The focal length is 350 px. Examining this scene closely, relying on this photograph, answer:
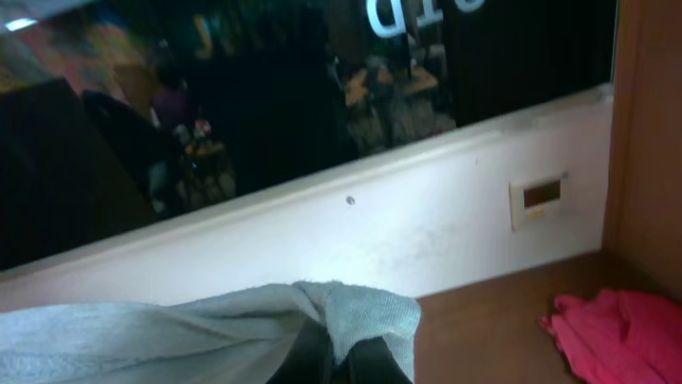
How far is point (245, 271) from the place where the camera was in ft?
2.663

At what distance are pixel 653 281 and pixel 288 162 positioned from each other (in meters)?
0.801

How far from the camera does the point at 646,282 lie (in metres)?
0.728

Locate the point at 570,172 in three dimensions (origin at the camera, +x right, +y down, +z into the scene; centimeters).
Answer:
(50.4, -4.0, 74.3)

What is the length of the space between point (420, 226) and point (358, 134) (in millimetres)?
265

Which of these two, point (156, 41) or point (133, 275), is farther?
point (133, 275)

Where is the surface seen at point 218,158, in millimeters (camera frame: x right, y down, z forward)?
(-231, -63, 672)

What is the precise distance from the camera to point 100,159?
65.7 cm

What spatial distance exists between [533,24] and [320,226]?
55.5cm

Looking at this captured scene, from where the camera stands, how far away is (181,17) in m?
0.554

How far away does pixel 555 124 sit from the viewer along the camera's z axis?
68.5 cm

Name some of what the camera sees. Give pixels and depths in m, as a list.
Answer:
- red-orange garment [624,331]: 0.624 m
- white wall [427,223]: 0.783 m

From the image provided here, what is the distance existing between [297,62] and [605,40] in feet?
1.819

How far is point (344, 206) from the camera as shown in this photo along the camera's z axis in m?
0.744

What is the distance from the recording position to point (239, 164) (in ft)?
2.236

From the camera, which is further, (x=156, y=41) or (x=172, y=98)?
(x=172, y=98)

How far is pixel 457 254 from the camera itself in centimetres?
83.4

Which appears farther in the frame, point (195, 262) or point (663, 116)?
point (195, 262)
